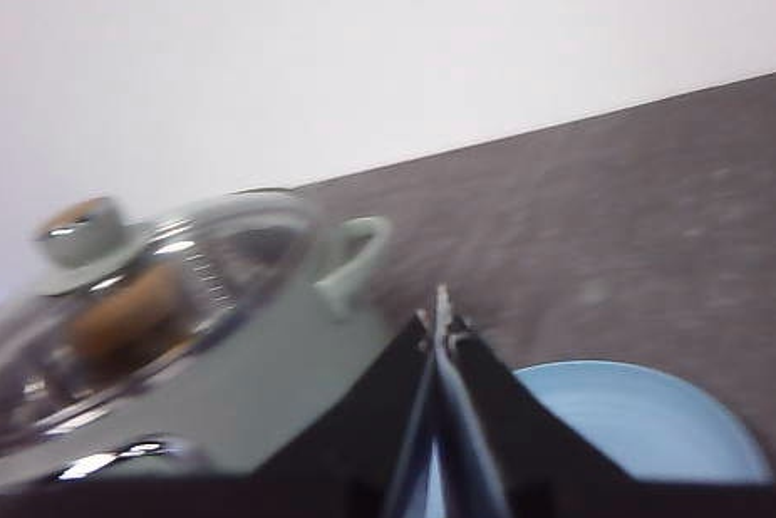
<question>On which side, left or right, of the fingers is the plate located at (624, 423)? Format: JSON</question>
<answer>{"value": "right"}</answer>
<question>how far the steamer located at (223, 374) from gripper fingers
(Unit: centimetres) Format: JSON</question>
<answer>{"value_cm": 24.0}</answer>
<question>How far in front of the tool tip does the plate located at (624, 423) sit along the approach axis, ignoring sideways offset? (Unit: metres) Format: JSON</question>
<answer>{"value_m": 0.198}</answer>
